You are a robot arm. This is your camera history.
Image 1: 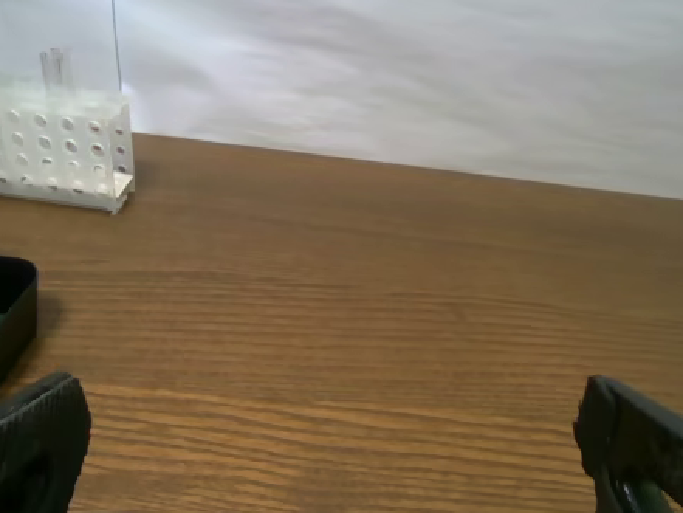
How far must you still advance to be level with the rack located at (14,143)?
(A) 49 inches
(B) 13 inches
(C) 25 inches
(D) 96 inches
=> (B) 13 inches
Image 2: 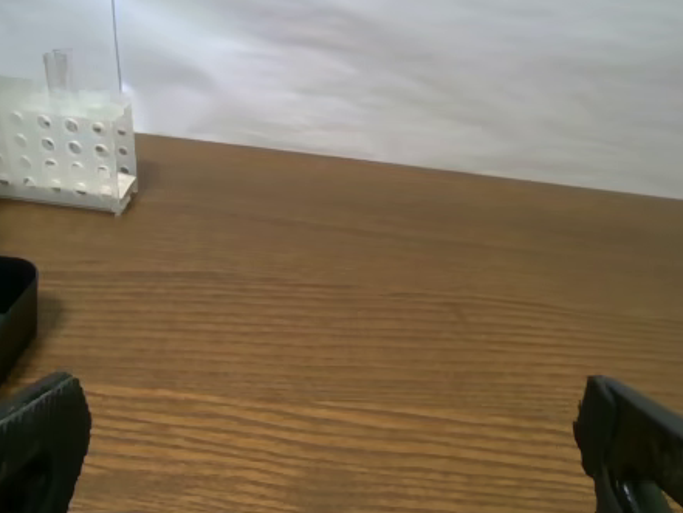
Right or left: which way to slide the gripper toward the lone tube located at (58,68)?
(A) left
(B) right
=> (A) left
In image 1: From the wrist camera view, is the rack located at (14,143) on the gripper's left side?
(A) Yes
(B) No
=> (A) Yes
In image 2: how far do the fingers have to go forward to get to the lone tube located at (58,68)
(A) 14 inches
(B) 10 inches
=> (A) 14 inches
